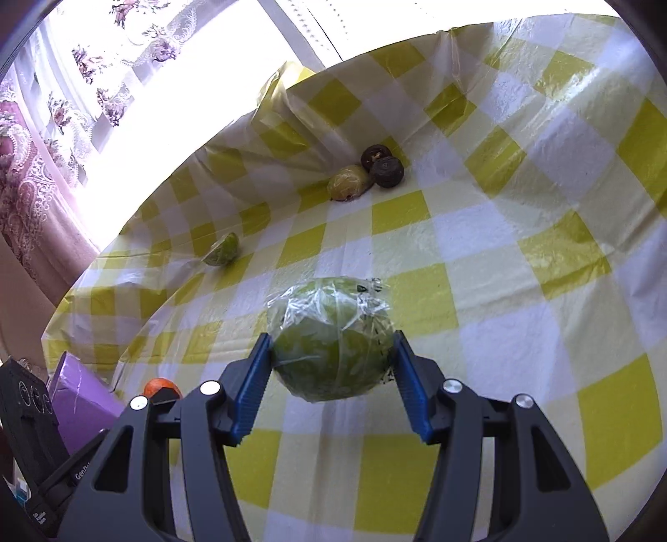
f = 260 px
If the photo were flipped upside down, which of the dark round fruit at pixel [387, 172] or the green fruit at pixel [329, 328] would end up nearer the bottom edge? The dark round fruit.
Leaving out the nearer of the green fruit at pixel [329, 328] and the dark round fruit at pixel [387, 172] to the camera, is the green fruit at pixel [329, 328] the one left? No.
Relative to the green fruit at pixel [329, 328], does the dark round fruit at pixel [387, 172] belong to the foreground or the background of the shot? The background.
